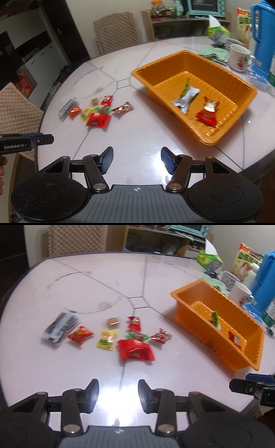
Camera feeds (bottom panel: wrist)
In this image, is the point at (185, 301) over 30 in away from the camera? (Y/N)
N
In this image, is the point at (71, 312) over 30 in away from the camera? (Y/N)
N
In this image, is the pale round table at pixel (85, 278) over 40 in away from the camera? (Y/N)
N
